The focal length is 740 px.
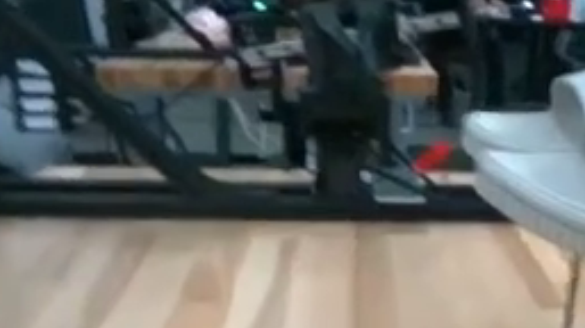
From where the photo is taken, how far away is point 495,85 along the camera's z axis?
176.40 inches

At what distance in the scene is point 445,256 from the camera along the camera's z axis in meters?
0.666

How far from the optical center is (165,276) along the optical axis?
63.5cm

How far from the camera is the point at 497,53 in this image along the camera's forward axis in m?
4.434

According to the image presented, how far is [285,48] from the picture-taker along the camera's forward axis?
0.619 m

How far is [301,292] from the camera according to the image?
0.597m

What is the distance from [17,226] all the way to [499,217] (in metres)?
0.474

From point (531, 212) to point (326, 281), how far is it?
348 mm

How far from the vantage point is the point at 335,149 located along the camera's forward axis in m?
0.762

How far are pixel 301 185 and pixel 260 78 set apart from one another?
8.34 inches

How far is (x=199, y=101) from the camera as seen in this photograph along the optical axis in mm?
1782

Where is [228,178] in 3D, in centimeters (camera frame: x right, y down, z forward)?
(-6.7, 1.8, 85.8)

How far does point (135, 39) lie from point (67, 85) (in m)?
1.299

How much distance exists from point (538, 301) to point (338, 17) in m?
0.273

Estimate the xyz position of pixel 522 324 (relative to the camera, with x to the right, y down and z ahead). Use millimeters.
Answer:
(173, 120, 532)

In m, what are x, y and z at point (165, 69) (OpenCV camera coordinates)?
(-0.274, -0.207, 1.767)

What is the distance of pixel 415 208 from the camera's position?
29.48 inches
